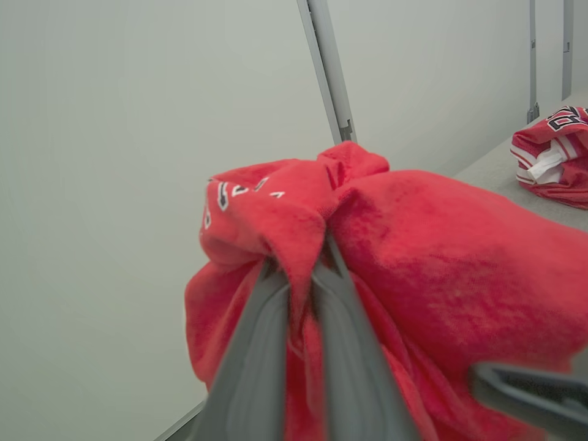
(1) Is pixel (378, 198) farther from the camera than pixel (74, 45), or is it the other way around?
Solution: pixel (74, 45)
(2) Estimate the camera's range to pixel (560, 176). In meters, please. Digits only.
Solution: 0.421
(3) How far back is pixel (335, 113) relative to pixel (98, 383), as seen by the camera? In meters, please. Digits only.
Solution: 0.163
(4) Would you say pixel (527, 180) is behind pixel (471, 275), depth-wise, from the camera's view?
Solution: yes
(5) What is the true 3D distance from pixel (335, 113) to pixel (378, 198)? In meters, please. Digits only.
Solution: 0.699
